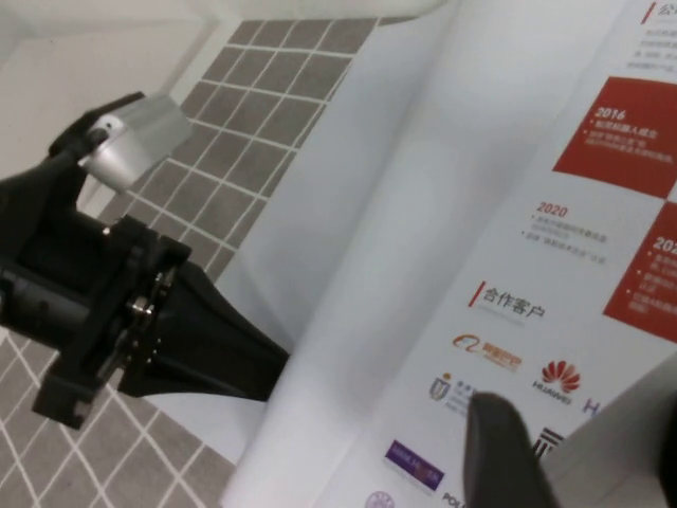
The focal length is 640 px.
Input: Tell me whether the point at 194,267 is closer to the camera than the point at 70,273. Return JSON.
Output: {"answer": false}
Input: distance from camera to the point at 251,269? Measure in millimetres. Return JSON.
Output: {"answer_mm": 394}
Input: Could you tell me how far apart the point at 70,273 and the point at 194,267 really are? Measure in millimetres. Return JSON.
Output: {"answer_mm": 66}
